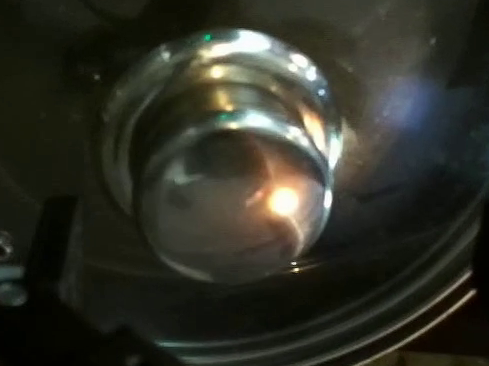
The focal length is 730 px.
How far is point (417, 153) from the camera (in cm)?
21.4
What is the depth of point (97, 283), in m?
0.220
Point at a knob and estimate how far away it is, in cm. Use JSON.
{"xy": [223, 123], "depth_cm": 15.0}
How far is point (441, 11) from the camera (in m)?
0.195
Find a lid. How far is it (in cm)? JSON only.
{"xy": [214, 8], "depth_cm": 19.6}
